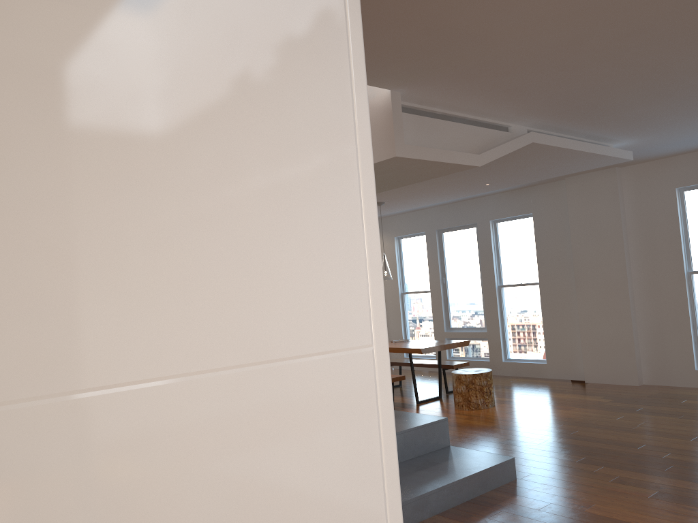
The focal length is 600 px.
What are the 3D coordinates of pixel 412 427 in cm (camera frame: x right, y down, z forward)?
(47, 124, 452)

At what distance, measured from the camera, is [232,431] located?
2.35 feet

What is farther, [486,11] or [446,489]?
[446,489]

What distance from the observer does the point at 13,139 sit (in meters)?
0.59

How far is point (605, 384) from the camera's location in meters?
7.65

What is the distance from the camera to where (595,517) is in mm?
3491

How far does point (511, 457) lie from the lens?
428 centimetres

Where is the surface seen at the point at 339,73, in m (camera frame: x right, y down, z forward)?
(-0.01, -0.27, 0.88)

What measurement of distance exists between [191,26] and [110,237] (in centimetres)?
28

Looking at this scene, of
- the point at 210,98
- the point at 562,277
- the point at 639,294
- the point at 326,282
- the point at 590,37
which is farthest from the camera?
the point at 562,277

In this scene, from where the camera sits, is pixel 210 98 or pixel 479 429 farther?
pixel 479 429

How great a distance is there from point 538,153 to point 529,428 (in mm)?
2566

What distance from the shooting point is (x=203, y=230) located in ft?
2.35

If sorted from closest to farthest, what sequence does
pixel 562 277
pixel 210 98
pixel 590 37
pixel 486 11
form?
pixel 210 98
pixel 486 11
pixel 590 37
pixel 562 277

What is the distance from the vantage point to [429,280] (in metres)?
10.2

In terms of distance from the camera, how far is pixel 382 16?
9.45ft

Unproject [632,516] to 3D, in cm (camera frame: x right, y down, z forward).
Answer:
(163, 146, 347)

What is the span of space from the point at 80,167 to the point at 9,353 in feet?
0.65

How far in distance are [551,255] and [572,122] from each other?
3.50m

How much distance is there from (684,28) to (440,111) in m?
1.64

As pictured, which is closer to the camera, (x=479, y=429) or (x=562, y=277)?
(x=479, y=429)

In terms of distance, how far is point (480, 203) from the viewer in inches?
364

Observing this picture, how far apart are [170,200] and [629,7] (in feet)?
9.98
